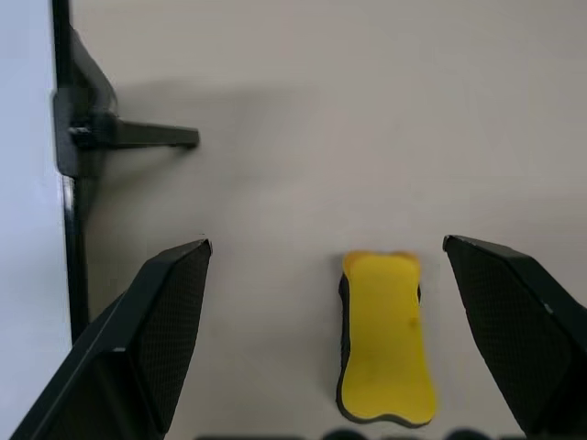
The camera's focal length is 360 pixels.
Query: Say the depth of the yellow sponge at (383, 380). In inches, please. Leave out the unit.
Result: 6.3
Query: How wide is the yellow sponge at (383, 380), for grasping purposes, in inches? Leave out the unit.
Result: 1.4
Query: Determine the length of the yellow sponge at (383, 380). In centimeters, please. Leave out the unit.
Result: 7.6
